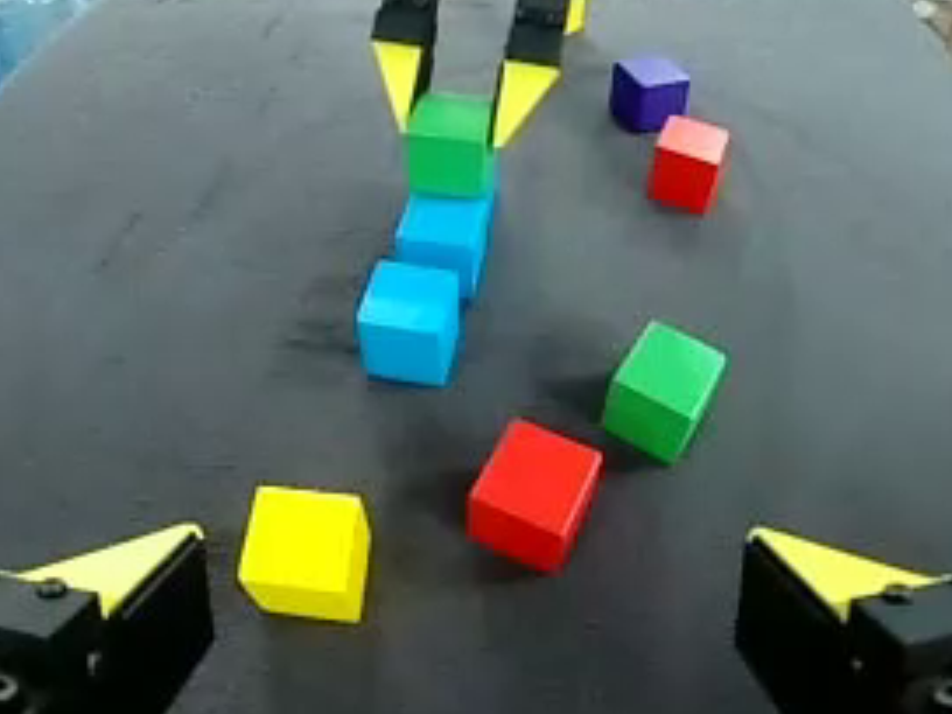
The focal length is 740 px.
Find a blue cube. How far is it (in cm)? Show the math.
Position in the image: (411, 306)
Endpoints: (399, 381), (418, 267)
Size in pixels = sqrt((418 - 399)^2 + (381 - 267)^2) = 116 px
Real size: about 4.1 cm
Depth = focal length * real size / size in pixels = 740 * 4.1 / 116 = 26.2 cm
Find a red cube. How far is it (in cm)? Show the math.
Position in the image: (533, 484)
Endpoints: (482, 473), (582, 516)
Size in pixels = sqrt((582 - 482)^2 + (516 - 473)^2) = 109 px
Real size: about 3.1 cm
Depth = focal length * real size / size in pixels = 740 * 3.1 / 109 = 21.0 cm
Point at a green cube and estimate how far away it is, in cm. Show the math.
Position in the image: (666, 379)
Endpoints: (633, 445), (687, 339)
Size in pixels = sqrt((687 - 633)^2 + (445 - 339)^2) = 119 px
Real size: about 4.0 cm
Depth = focal length * real size / size in pixels = 740 * 4.0 / 119 = 24.9 cm
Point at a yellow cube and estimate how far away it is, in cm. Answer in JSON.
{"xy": [302, 568], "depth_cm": 18.5}
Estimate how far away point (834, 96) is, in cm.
42.0
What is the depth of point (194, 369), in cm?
26.8
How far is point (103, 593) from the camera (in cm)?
7.4
